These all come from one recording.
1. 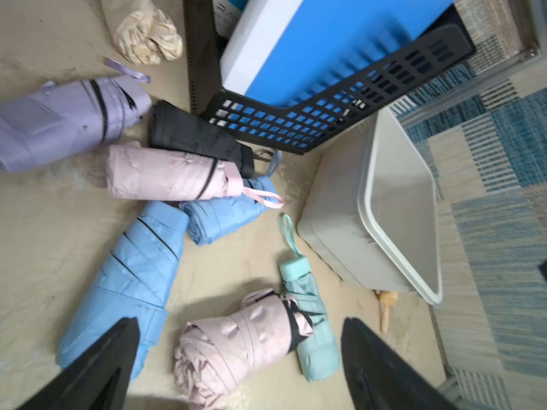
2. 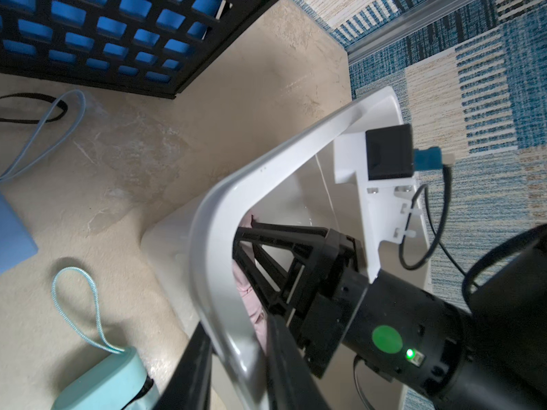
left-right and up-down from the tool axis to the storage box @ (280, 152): right 1in and up 2in
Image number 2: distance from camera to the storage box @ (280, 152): 4in
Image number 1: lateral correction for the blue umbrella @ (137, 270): left
